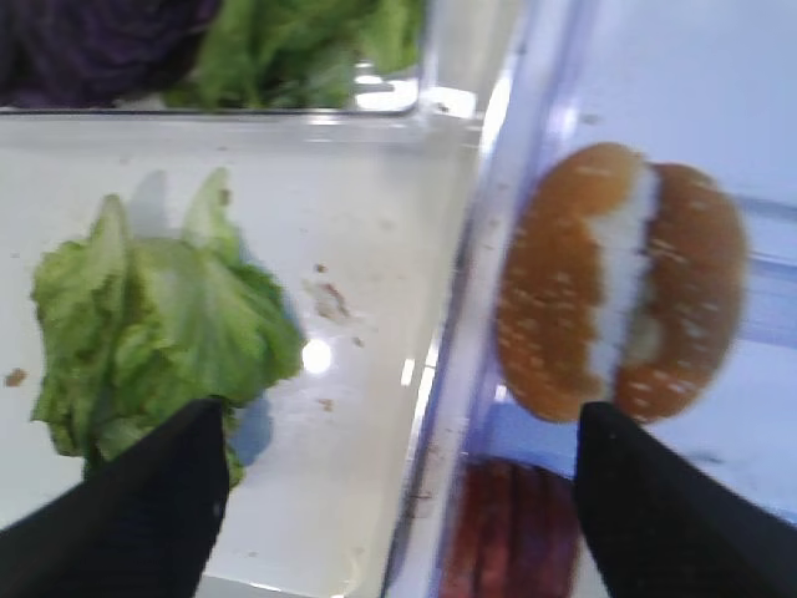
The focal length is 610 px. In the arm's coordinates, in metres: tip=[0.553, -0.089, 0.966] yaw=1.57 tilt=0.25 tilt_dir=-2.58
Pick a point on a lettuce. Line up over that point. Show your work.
Lettuce: at (156, 324)
Going straight down, the gripper lands at: (445, 301)
Offset right in the image ≈ -0.113 m
Offset up in the image ≈ -0.005 m
Image right, in the arm's axes = (cos(yaw), sin(yaw)) = (cos(1.57), sin(1.57)) = (0.001, 1.000)
Image up, in the arm's axes = (-sin(yaw), cos(yaw)) = (-1.000, 0.001)
Move = offset right × image right + offset up × image up = -0.113 × (0.001, 1.000) + (-0.005) × (-1.000, 0.001) = (0.005, -0.113) m
Target = tip + move = (0.553, -0.089) + (0.005, -0.113) = (0.558, -0.202) m
Distance to move = √(0.005² + (-0.113)²) = 0.113 m
Lined up before the move (within 0.02 m)? 0.113 ≥ 0.02, so no
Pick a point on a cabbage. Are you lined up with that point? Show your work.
Cabbage: at (81, 52)
Going straight down, the gripper lands at: (445, 301)
Offset right in the image ≈ -0.137 m
Offset up in the image ≈ 0.099 m
Image right, in the arm's axes = (cos(yaw), sin(yaw)) = (cos(1.57), sin(1.57)) = (0.001, 1.000)
Image up, in the arm's axes = (-sin(yaw), cos(yaw)) = (-1.000, 0.001)
Move = offset right × image right + offset up × image up = -0.137 × (0.001, 1.000) + 0.099 × (-1.000, 0.001) = (-0.099, -0.137) m
Target = tip + move = (0.553, -0.089) + (-0.099, -0.137) = (0.454, -0.226) m
Distance to move = √((-0.099)² + (-0.137)²) = 0.169 m
Lined up (within 0.02 m)? 0.169 ≥ 0.02, so no
